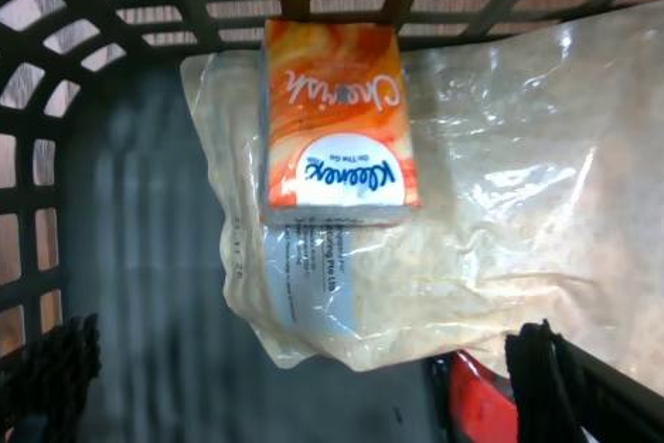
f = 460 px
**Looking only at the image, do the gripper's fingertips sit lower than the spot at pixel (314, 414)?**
no

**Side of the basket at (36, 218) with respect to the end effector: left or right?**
left

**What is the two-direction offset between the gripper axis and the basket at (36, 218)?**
left: 10.7 centimetres and down: 2.0 centimetres

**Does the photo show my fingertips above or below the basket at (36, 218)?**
below

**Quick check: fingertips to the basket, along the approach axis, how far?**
9.1 centimetres

